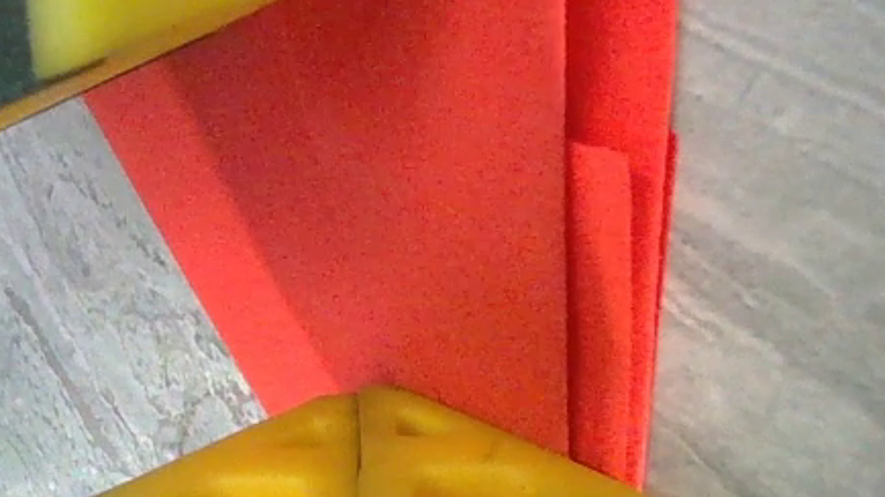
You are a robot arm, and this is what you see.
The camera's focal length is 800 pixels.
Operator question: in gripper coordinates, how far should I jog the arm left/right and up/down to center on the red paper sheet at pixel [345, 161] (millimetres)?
Left 2 millimetres and up 31 millimetres.
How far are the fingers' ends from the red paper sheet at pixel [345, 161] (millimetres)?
32 millimetres.
